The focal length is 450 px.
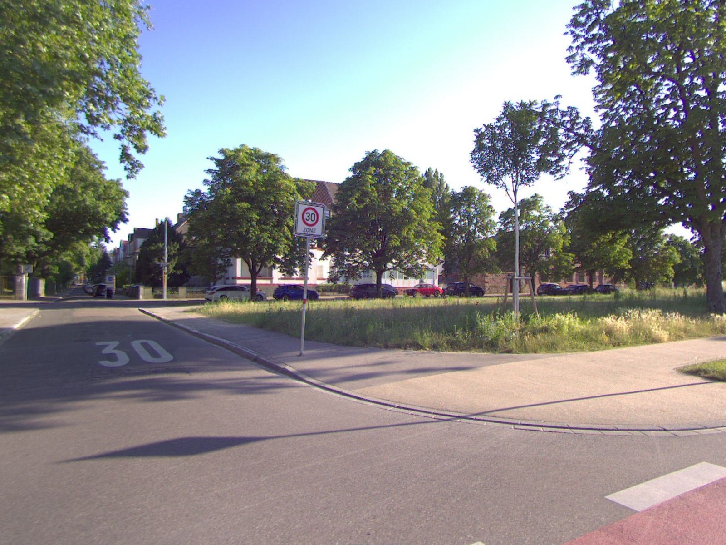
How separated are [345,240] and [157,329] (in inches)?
880

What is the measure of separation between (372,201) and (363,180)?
6.78 feet

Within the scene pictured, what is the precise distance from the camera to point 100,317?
1687 cm

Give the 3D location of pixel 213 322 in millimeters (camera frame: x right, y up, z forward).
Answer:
(-5082, -1634, 15154)

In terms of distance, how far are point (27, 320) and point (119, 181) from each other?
123 ft

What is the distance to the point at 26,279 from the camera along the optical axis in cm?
4124

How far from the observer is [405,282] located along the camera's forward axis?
56.3 metres

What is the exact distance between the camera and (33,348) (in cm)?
985

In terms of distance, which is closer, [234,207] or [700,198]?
[700,198]

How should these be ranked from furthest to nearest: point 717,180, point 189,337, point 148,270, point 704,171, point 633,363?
point 148,270 → point 717,180 → point 704,171 → point 189,337 → point 633,363

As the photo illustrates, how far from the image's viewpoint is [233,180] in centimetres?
3379

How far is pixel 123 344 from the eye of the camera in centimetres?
1021

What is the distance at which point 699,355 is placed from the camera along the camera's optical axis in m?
8.53

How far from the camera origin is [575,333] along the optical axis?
35.2ft

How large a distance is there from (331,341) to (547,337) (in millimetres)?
4783

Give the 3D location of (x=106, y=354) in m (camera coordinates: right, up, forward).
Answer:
(-5.16, -1.58, 8.98)

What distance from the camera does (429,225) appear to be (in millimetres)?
38468

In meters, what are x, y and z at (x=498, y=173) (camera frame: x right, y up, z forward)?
(3.68, 2.59, 12.16)

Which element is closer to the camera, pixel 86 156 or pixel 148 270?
pixel 148 270

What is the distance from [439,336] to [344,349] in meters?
2.28

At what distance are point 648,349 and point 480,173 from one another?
5662mm

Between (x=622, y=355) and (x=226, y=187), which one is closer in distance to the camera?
(x=622, y=355)

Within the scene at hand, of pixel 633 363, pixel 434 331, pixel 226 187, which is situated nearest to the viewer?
pixel 633 363
